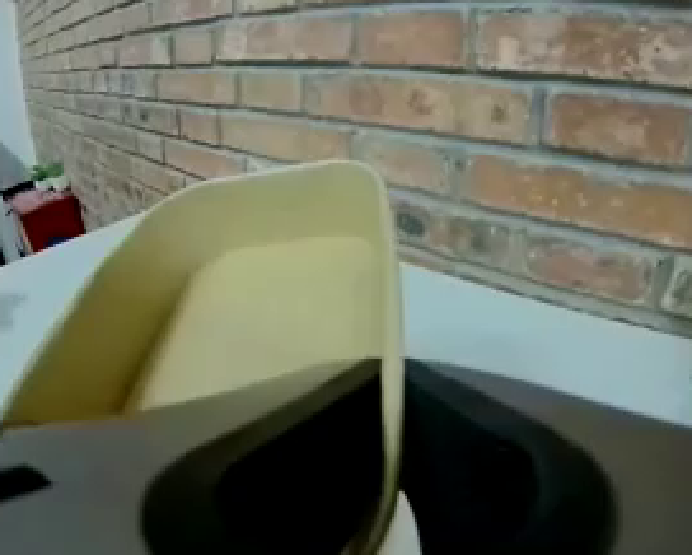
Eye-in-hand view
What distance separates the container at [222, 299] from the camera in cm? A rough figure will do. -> 18 centimeters
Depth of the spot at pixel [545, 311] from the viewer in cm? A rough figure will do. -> 30 centimeters
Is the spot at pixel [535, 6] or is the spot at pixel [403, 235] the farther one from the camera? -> The spot at pixel [403, 235]
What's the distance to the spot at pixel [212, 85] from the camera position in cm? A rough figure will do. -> 47 centimeters
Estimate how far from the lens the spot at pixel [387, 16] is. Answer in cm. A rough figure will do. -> 28 centimeters
